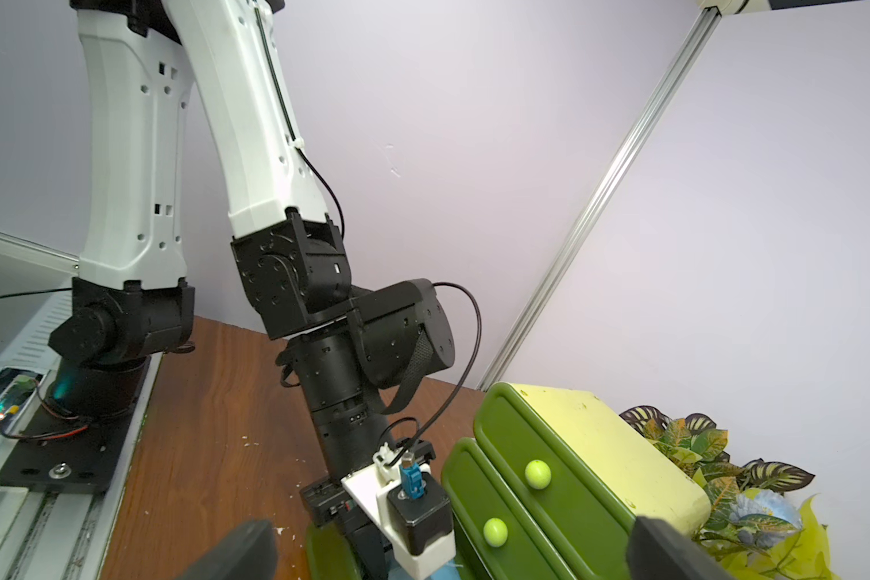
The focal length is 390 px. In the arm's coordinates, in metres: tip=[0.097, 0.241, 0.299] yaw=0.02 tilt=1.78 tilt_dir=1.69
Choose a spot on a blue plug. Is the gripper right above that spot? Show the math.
Blue plug: at (410, 478)
Going straight down, the gripper lands: below the picture
Error right in the picture ≈ 0.018 m
Error up in the picture ≈ 0.132 m
Picture right, in the arm's axes = (cos(yaw), sin(yaw)) = (cos(0.02), sin(0.02)) = (1.000, 0.020)
Picture up, in the arm's axes = (-sin(yaw), cos(yaw)) = (-0.020, 1.000)
Move = error right × picture right + error up × picture up = 0.018 × (1.000, 0.020) + 0.132 × (-0.020, 1.000) = (0.015, 0.132) m
Target = tip + move = (0.097, 0.241) + (0.015, 0.132) = (0.112, 0.373) m
Distance to move = √(0.015² + 0.132²) = 0.133 m
Lined up (within 0.02 m)? 0.133 ≥ 0.02, so no
